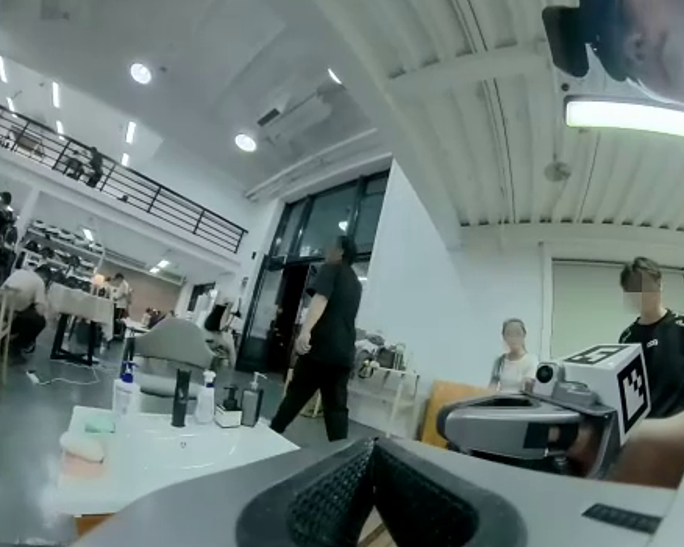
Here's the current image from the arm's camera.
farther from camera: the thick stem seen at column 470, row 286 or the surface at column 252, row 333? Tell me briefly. This photo doesn't show any thick stem.
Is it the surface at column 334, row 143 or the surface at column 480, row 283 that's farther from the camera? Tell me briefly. The surface at column 334, row 143 is further.
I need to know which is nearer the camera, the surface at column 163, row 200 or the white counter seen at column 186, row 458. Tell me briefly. Should be the white counter seen at column 186, row 458.
